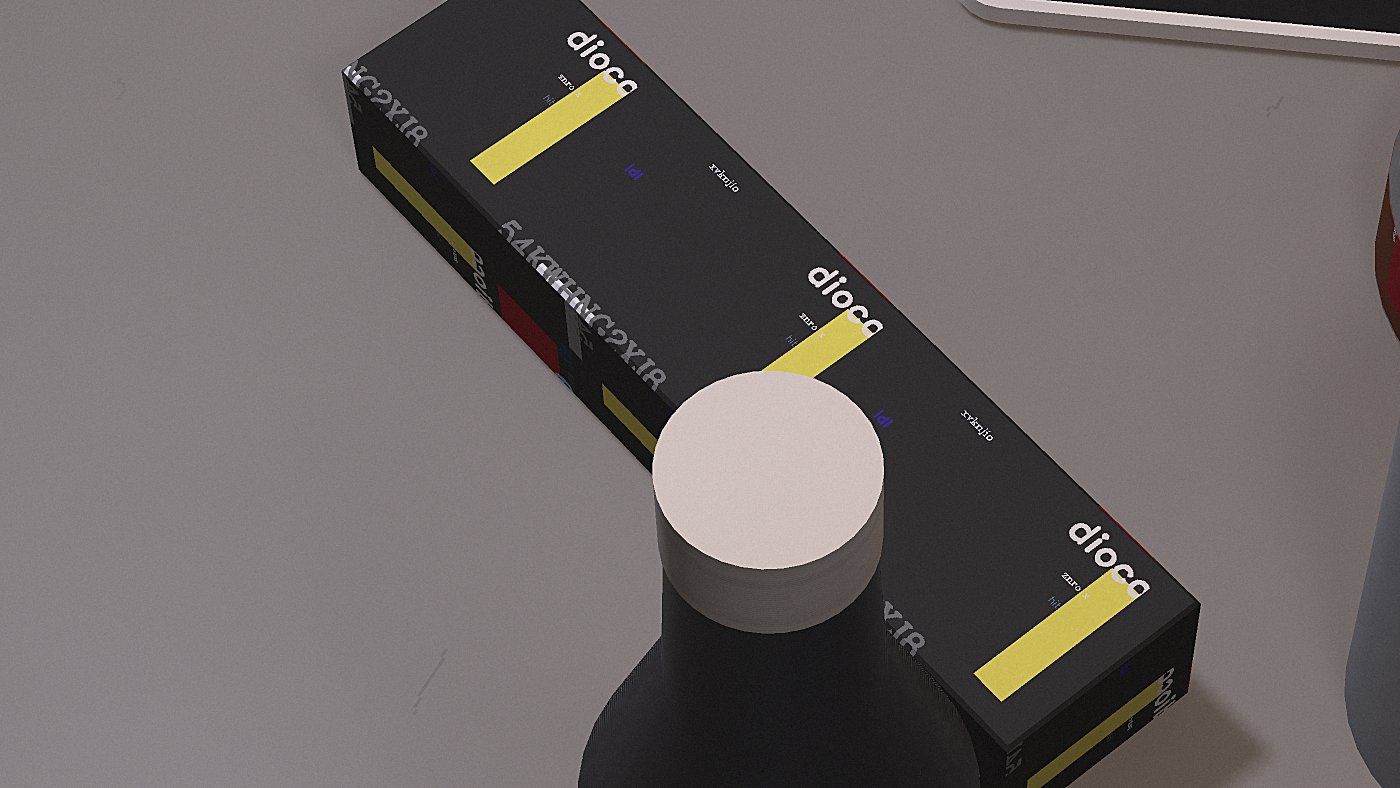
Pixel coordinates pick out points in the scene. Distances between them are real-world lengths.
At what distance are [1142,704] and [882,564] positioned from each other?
0.056 meters

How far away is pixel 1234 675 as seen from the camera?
0.771 m

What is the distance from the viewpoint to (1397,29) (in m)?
0.840

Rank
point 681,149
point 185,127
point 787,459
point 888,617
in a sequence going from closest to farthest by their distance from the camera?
point 787,459 < point 888,617 < point 681,149 < point 185,127

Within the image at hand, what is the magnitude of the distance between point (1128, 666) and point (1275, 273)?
117 mm

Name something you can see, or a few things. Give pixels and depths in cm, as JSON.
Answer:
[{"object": "box", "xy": [746, 285], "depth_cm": 77.8}]

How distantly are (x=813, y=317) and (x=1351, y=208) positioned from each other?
0.124 m

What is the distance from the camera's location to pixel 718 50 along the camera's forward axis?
853 millimetres

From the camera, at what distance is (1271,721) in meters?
0.766

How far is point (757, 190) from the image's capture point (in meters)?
0.790

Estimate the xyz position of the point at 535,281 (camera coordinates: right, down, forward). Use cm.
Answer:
(-3.2, -2.2, 78.7)

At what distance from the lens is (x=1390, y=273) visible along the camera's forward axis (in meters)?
0.798

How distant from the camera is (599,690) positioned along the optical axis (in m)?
0.774

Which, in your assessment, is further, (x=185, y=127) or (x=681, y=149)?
(x=185, y=127)

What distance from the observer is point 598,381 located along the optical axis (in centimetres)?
79.1

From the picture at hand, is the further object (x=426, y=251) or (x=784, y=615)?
(x=426, y=251)

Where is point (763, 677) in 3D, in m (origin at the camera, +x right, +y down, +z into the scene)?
(0.008, 0.038, 0.546)

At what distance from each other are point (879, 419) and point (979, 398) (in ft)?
0.063
